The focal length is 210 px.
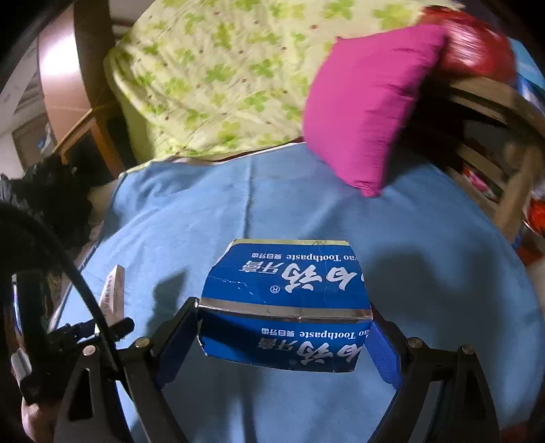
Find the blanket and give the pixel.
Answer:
[408,273]

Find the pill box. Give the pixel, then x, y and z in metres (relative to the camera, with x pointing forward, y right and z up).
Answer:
(114, 293), at (0.204, -0.207, -0.068)

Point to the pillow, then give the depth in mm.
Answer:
[371, 102], 261 mm

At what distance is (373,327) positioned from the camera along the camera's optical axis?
8.3cm

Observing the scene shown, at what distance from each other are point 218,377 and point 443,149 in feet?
2.832

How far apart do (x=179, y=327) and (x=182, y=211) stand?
0.414 meters

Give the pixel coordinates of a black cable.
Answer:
[68, 269]

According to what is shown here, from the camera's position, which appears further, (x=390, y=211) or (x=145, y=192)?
(x=145, y=192)

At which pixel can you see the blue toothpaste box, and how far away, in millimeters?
(286, 303), 96 millimeters

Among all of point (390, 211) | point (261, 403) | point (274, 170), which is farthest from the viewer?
point (274, 170)

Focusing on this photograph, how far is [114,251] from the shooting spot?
401mm

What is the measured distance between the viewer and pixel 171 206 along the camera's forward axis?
1.612 ft

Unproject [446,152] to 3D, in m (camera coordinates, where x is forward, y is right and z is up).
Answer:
(0.501, 0.597, 0.307)

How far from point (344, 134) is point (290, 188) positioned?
0.150 m

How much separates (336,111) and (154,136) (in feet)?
2.904

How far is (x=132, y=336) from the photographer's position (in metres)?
0.227

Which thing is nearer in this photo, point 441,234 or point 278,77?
point 441,234

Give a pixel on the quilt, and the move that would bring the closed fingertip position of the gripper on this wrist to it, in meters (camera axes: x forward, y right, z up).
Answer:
[211, 82], offset (0.537, -0.272, 0.701)

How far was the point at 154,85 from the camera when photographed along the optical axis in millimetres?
632

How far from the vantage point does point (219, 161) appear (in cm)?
68.6

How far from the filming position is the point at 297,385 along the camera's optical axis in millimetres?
160

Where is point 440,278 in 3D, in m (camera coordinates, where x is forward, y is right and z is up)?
(0.198, 0.205, -0.048)

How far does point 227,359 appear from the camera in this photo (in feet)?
0.347
